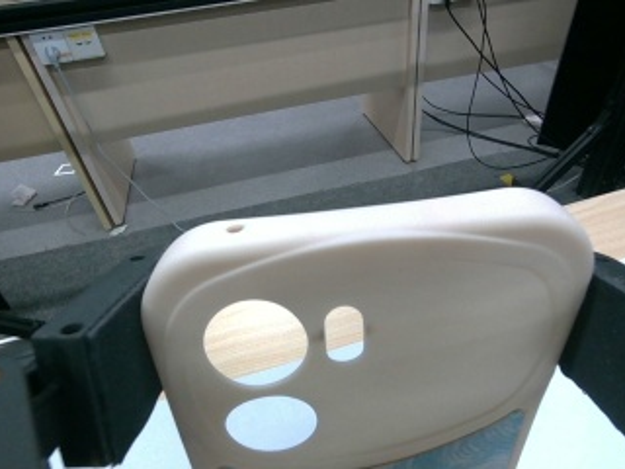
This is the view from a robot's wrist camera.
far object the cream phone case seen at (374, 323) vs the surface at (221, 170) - The surface at (221, 170)
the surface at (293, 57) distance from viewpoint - 1.39 meters
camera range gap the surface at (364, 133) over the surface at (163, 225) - 0.41 meters
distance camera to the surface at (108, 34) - 1.21 meters
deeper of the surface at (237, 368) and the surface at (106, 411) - The surface at (237, 368)
